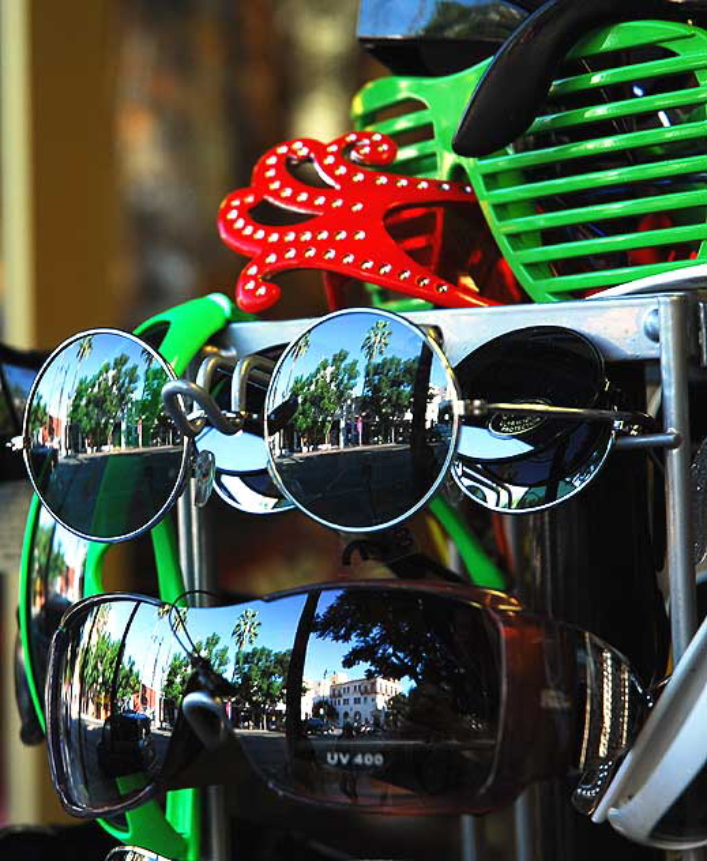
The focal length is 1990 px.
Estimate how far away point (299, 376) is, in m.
0.52
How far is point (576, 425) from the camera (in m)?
0.52
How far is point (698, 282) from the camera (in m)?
0.54
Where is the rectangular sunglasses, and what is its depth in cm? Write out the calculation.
Pixel: (333, 696)
Endpoints: (46, 696), (647, 700)
Size in pixels = √((647 - 46)² + (700 - 696)²) = 601 px
True size ≈ 15.5 cm
Depth = focal length × true size / size in pixels = 1990 × 15.5 / 601 = 51.3 cm
